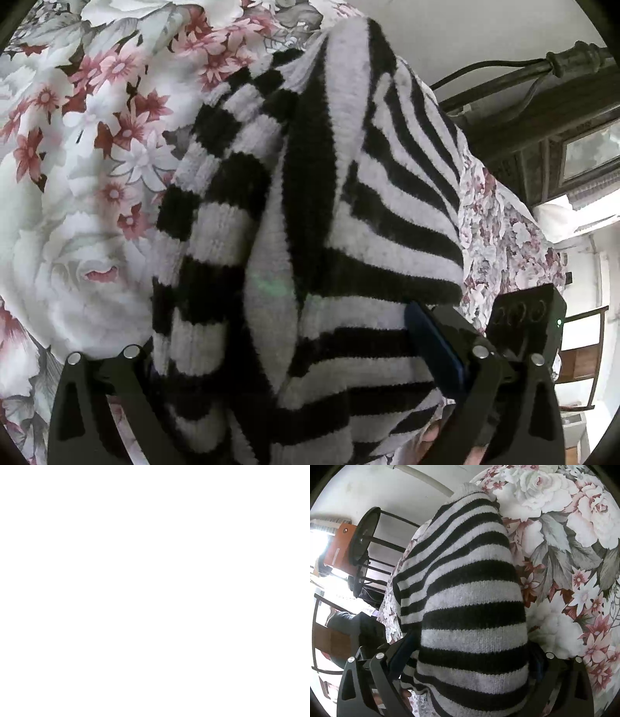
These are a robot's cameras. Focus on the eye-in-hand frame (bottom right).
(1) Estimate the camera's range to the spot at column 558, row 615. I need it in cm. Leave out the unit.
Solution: 8.6
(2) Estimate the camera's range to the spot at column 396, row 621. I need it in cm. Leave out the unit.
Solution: 29.6
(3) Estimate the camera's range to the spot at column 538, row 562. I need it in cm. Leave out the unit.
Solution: 10.4
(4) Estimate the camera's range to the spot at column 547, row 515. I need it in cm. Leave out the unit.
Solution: 9.0
